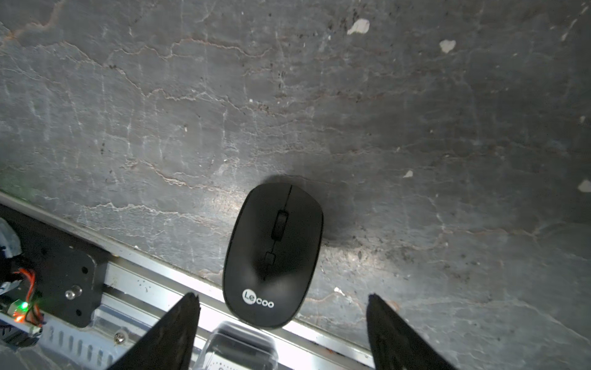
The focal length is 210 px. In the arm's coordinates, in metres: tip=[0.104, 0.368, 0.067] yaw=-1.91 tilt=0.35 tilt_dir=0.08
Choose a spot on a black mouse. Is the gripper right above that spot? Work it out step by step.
Black mouse: at (273, 254)
Where the gripper would land: (293, 266)
Error right in the picture: about -0.012 m
Error up in the picture: about 0.006 m
Picture right, in the arm's axes = (cos(yaw), sin(yaw)) = (cos(-1.91), sin(-1.91)) = (-0.333, -0.943)
Picture up, in the arm's axes = (-sin(yaw), cos(yaw)) = (0.943, -0.333)
Move = error right * picture right + error up * picture up = -0.012 * (-0.333, -0.943) + 0.006 * (0.943, -0.333) = (0.010, 0.009) m
Goal = tip + move = (0.104, 0.368) + (0.010, 0.009) = (0.114, 0.377) m
Length of the move = sqrt(0.010^2 + 0.009^2) = 0.013 m
Lined up (within 0.02 m)? 0.013 < 0.02, so yes
